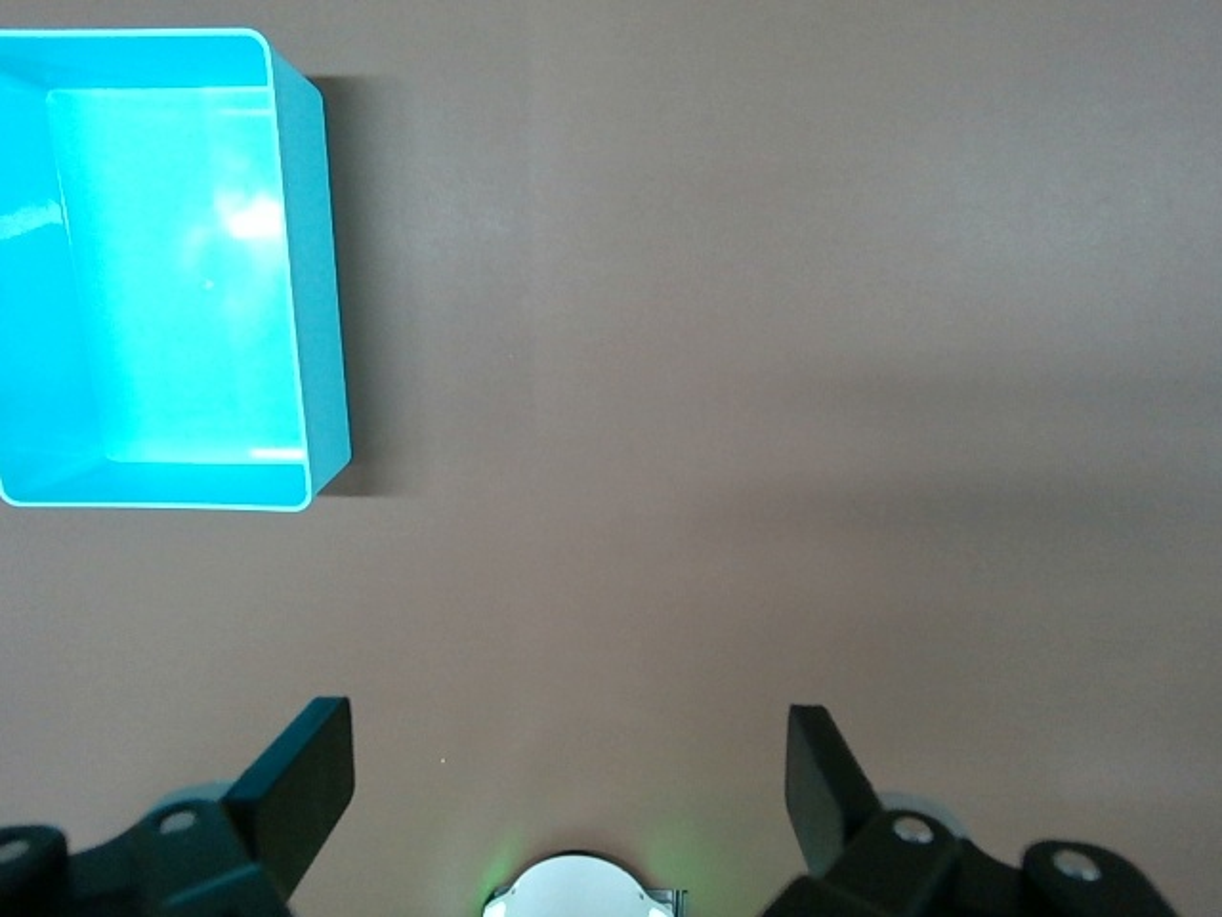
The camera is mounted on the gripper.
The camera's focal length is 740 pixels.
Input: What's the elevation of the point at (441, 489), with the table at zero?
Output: 0mm.
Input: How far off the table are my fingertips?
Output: 465mm.
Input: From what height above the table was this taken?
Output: 609mm.
